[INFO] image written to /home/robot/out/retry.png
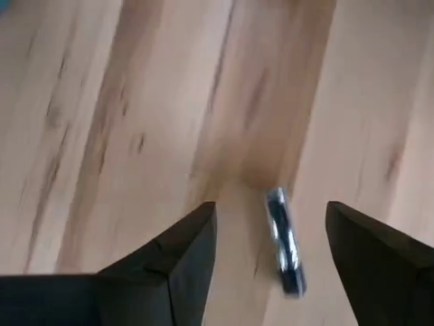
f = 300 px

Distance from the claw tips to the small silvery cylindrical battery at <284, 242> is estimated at 1.9 centimeters.
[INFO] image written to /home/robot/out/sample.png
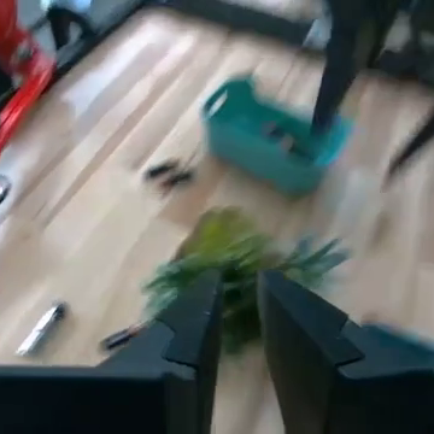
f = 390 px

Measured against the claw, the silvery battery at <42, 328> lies left.
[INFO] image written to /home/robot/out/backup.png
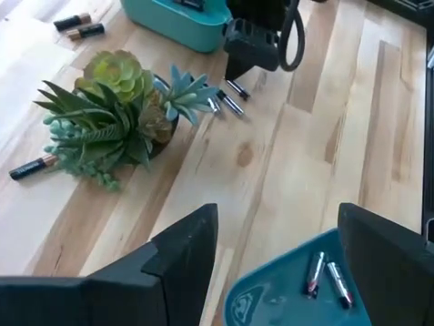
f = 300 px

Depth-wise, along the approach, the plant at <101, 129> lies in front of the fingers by 13.6 centimeters.
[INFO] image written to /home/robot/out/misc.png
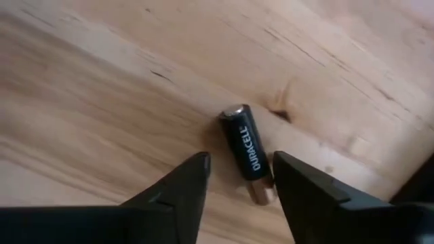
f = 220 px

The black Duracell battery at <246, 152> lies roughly 1.4 centimeters from the fingertips.
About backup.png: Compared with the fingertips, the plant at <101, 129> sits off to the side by 13.5 centimeters left.
